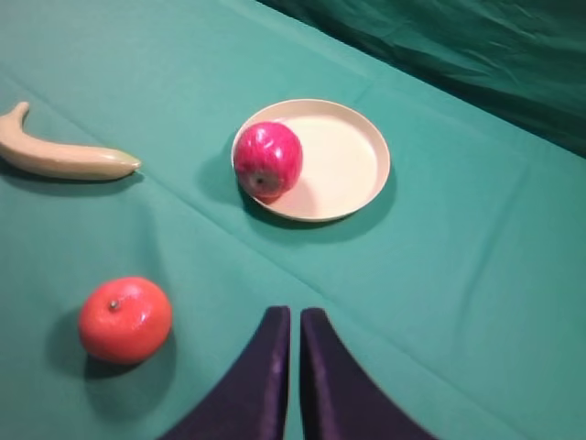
<question>Tell me how far into the scene the point at [497, 161] sits, measured from the camera. Report lengths in cm. A rough figure will do. Say it as you would aloud.</question>
<answer>fifty-five centimetres</answer>
<question>Tell me how far it is between the point at [312, 419] and the point at [558, 299]. Report lengths in cm. A rough figure will do. Say it as you would aloud.</question>
<answer>forty-six centimetres</answer>
<question>From where the camera stands, is the point at [558, 299] or the point at [74, 27] closer?</question>
<answer>the point at [558, 299]</answer>
<question>How far does the point at [134, 391] lie from the point of view of this shot, in cm? A rough figure will do. Say it as you would aloud.</question>
<answer>thirty-nine centimetres</answer>
